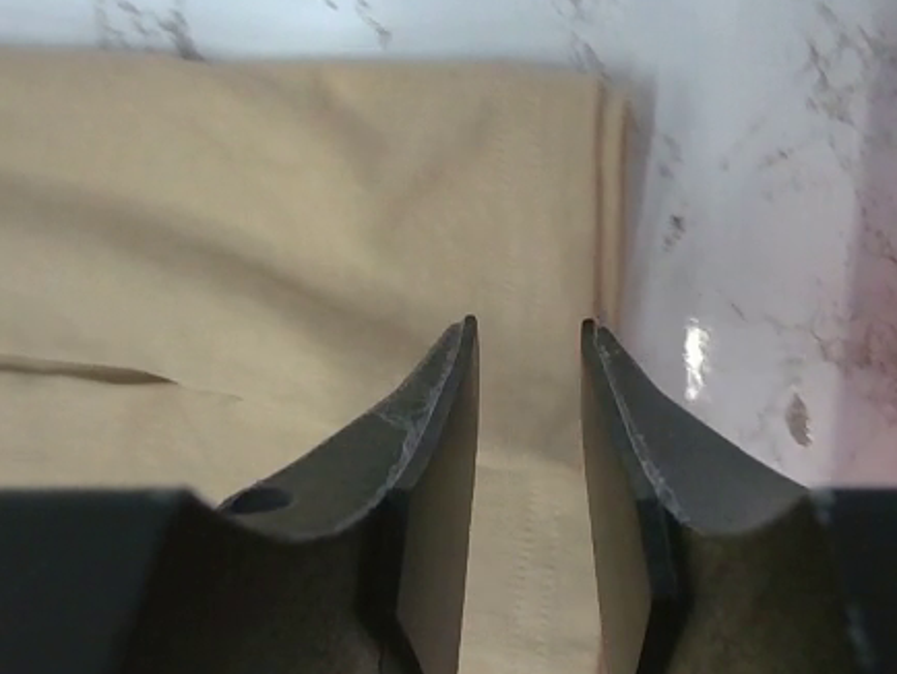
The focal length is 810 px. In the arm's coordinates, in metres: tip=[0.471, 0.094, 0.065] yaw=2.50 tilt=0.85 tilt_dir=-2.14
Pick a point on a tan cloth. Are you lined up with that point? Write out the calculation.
Tan cloth: pixel (162, 269)
Going straight down, the gripper lands at: (547, 311)
Error right in the image ≈ -0.101 m
Error up in the image ≈ 0.011 m
Image right, in the arm's axes = (cos(yaw), sin(yaw)) = (cos(2.50), sin(2.50)) = (-0.801, 0.598)
Image up, in the arm's axes = (-sin(yaw), cos(yaw)) = (-0.598, -0.801)
Move = error right × image right + error up × image up = -0.101 × (-0.801, 0.598) + 0.011 × (-0.598, -0.801) = (0.074, -0.069) m
New position = tip + move = (0.471, 0.094) + (0.074, -0.069) = (0.545, 0.025) m
Distance to move = √(0.074² + (-0.069)²) = 0.101 m
Lined up (within 0.02 m)? 0.101 ≥ 0.02, so no
